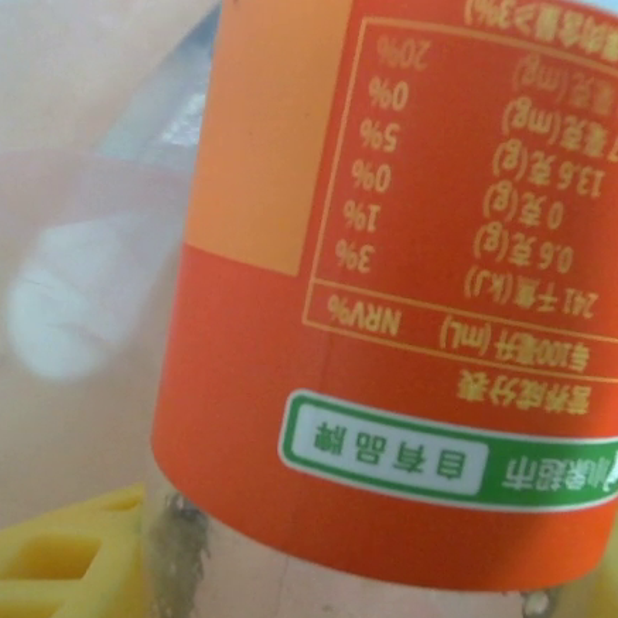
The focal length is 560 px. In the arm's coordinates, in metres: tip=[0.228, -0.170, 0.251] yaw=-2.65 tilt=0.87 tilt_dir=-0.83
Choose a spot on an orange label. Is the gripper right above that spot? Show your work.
Orange label: pixel (406, 406)
Going straight down, the gripper lands at: (363, 507)
Error right in the image ≈ 0.017 m
Error up in the image ≈ 0.008 m
Image right, in the arm's axes = (cos(yaw), sin(yaw)) = (cos(-2.65), sin(-2.65)) = (-0.882, -0.472)
Image up, in the arm's axes = (-sin(yaw), cos(yaw)) = (0.472, -0.882)
Move = error right · image right + error up · image up = 0.017 · (-0.882, -0.472) + 0.008 · (0.472, -0.882) = (-0.011, -0.015) m
New position = tip + move = (0.228, -0.170) + (-0.011, -0.015) = (0.217, -0.185) m
Distance to move = √((-0.011)² + (-0.015)²) = 0.019 m
Lined up (within 0.02 m)? 0.019 < 0.02, so yes
